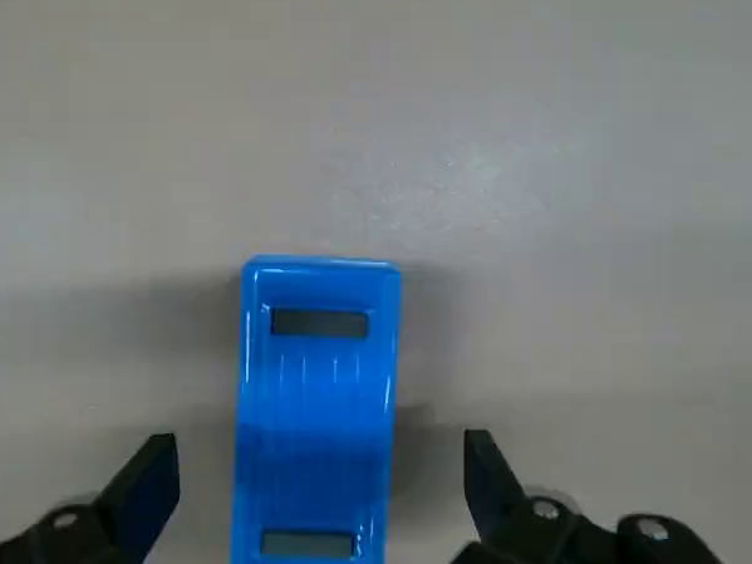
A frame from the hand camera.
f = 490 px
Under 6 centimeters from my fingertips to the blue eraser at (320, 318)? Yep
